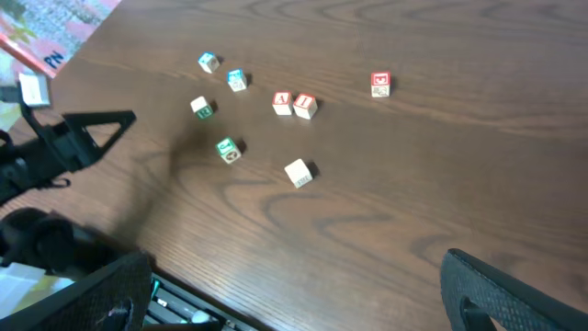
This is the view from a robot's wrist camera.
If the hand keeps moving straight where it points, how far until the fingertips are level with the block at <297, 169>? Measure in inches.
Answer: 14.0 inches or so.
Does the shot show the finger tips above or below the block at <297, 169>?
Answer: In the shot, the finger tips are below the block at <297, 169>.
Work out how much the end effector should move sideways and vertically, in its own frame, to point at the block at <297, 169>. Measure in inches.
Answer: It's 0.3 inches to the right and 5.3 inches down.
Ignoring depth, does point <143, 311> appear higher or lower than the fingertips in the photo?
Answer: In the photo, point <143, 311> appears lower than the fingertips.
